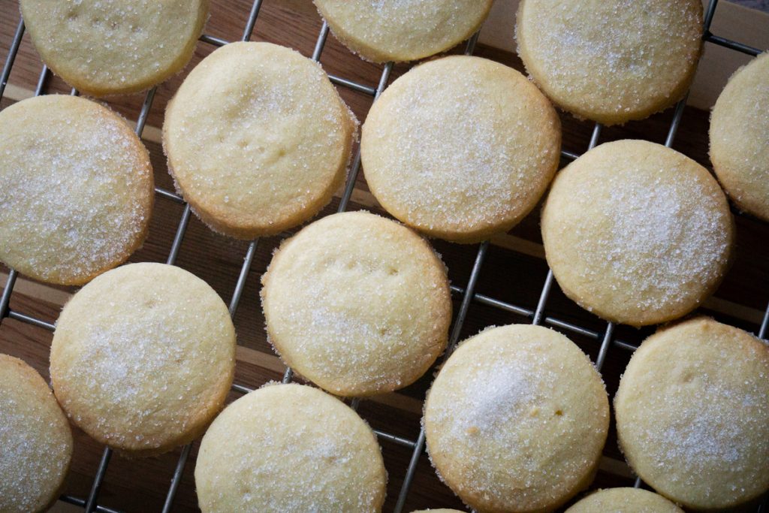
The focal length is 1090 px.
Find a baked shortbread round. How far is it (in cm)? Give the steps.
Position in the image: (460, 148)
Edge pixels: (362, 160), (559, 134)
Apparent size = √((559 − 362)² + (160 − 134)²) = 199 px
Real size ≈ 6.0 cm
Depth = focal length × real size / apparent size = 1090 × 6.0 / 199 = 32.9 cm
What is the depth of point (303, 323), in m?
0.325
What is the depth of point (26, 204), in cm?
32.7
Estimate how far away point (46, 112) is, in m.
0.333
